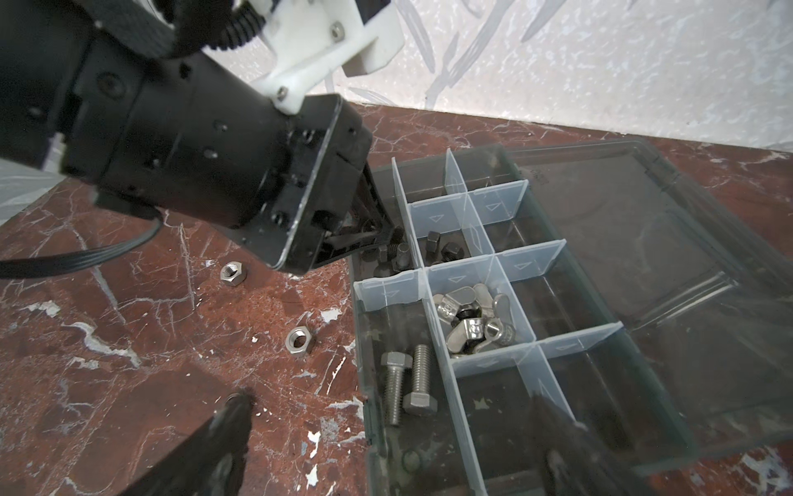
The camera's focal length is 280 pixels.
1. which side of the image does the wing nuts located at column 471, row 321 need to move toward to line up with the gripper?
left
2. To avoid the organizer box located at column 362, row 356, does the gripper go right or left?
right
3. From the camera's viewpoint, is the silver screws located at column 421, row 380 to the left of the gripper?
no
